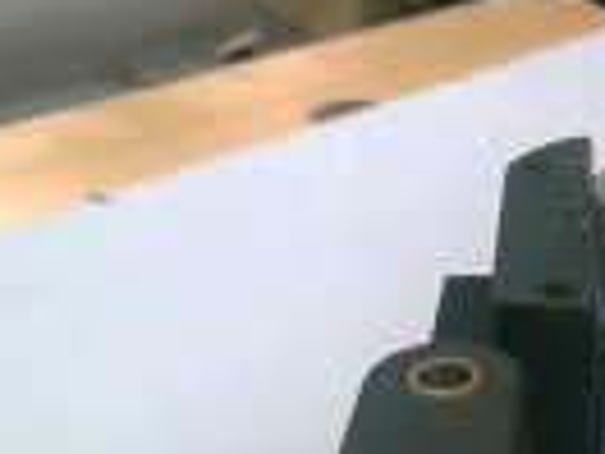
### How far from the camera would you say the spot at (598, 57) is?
552 mm.

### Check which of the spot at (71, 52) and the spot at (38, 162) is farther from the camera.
The spot at (71, 52).

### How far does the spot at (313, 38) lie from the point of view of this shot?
2105 mm.

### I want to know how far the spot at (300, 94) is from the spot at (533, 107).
124 mm.

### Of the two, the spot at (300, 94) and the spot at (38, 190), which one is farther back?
The spot at (300, 94).

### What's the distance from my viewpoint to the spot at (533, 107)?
499 mm.

